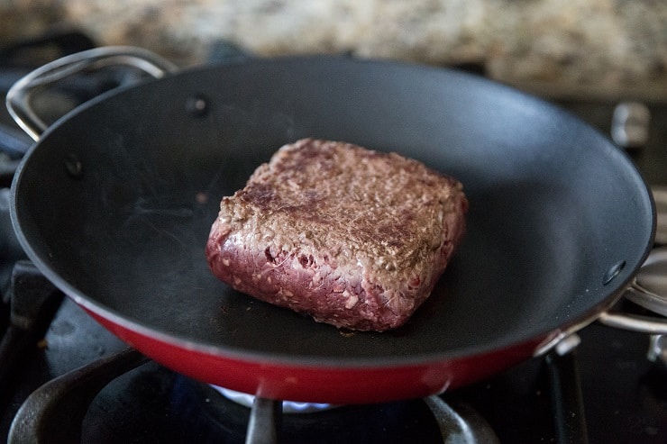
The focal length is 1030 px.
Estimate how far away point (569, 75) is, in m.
0.652
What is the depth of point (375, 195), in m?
0.479
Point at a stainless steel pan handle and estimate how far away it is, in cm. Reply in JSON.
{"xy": [73, 67], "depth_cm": 52.9}
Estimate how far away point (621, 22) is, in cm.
62.3
